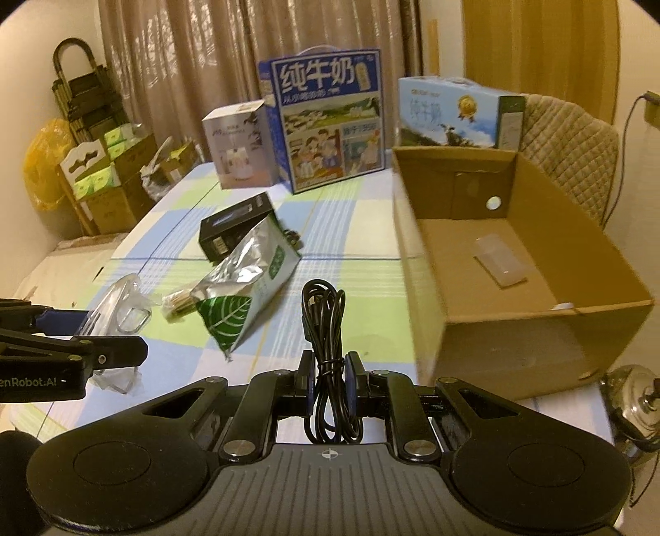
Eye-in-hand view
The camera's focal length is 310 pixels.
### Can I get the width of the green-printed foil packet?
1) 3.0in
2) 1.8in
1

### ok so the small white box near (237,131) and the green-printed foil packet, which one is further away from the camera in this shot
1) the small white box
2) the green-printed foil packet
1

